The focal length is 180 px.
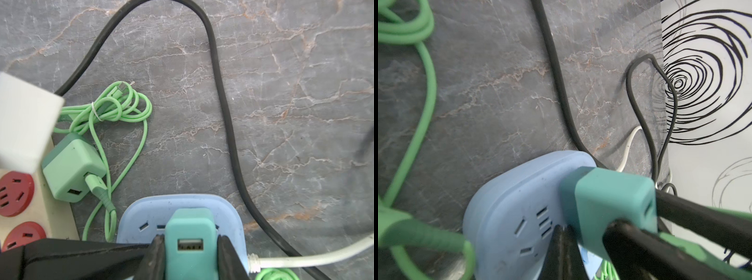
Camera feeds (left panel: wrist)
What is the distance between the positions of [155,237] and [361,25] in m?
0.282

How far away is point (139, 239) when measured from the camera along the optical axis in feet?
0.434

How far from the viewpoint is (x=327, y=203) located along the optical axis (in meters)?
0.151

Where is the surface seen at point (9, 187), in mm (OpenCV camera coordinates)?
(-153, 39, 154)

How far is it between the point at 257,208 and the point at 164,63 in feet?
0.569

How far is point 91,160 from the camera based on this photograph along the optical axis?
152 millimetres

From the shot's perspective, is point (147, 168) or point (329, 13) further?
point (329, 13)

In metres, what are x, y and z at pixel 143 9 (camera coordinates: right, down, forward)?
(-0.056, -0.155, 0.230)

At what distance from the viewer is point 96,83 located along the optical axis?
8.22 inches

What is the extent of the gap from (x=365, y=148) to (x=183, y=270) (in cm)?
19.0

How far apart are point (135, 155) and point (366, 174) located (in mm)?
214

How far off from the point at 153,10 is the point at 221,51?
0.104 metres

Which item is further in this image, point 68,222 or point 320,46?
point 320,46

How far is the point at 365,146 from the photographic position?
15.9 centimetres

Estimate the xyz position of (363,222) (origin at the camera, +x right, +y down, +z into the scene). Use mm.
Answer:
(149, 65, 144)

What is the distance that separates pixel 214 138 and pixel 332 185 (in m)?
0.113

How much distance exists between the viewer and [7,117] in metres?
0.063

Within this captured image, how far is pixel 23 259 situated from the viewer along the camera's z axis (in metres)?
0.081

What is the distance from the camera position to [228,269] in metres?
0.067

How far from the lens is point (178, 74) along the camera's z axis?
20.0 cm
